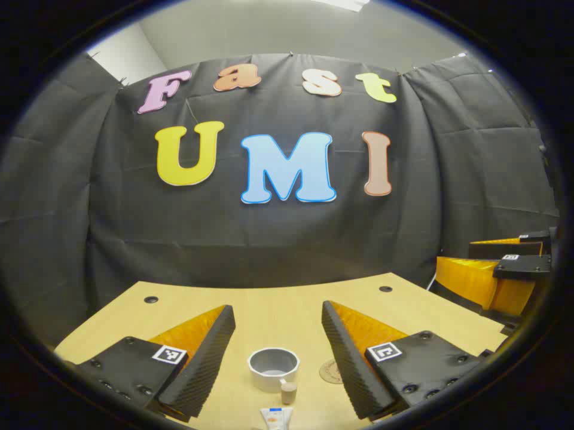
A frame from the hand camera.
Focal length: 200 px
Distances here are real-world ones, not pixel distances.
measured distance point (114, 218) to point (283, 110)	897 millimeters
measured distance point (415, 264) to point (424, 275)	89 millimeters
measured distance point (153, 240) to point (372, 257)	898 millimeters
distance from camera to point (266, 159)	650 millimeters
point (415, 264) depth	676 millimeters
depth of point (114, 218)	597 millimeters
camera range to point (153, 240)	625 millimeters
